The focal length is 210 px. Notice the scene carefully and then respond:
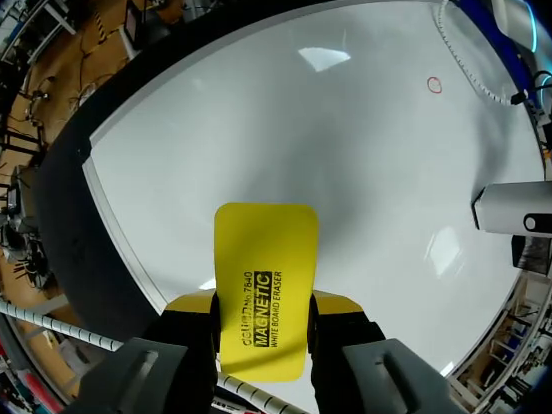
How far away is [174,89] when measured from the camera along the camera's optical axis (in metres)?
0.16

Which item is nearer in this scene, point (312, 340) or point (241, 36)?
point (312, 340)

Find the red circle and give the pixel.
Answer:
(432, 84)

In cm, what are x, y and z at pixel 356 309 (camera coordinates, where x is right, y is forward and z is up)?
(3.5, 7.9, -4.4)

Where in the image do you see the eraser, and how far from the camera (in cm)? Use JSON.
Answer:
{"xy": [266, 292], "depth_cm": 8.7}

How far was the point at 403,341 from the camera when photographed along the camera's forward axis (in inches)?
6.56

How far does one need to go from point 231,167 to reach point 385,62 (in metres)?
0.20

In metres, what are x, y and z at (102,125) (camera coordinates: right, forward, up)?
(-0.180, 0.152, 0.084)

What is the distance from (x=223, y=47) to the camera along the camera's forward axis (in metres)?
0.16

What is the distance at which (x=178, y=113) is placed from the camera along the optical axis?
156 millimetres

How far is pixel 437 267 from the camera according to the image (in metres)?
0.17

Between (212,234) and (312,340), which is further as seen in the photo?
(212,234)

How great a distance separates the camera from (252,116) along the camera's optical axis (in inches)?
6.28

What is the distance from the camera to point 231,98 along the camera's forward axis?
0.521 feet

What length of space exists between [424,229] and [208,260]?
0.20 metres

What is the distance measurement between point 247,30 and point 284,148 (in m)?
0.14

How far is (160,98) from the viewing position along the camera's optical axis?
0.15 m

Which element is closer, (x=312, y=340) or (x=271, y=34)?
(x=312, y=340)

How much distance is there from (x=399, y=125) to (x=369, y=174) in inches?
2.52
